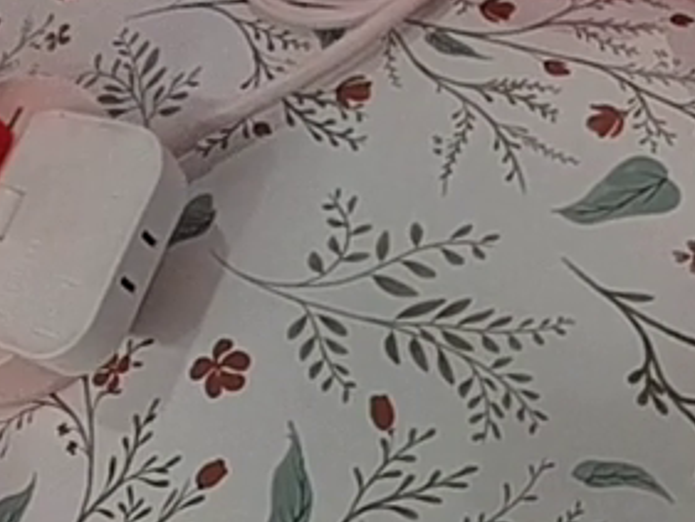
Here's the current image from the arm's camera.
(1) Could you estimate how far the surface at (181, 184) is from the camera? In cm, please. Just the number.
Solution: 21.5
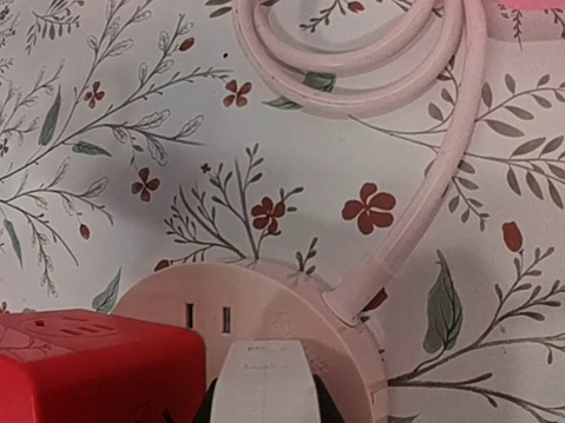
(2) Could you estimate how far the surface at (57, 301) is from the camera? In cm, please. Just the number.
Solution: 17.7
